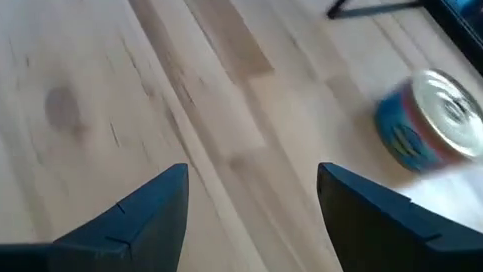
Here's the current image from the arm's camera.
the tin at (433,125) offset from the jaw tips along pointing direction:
4.8 inches
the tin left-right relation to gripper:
Right
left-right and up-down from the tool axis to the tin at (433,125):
5.4 inches right; 1.2 inches down
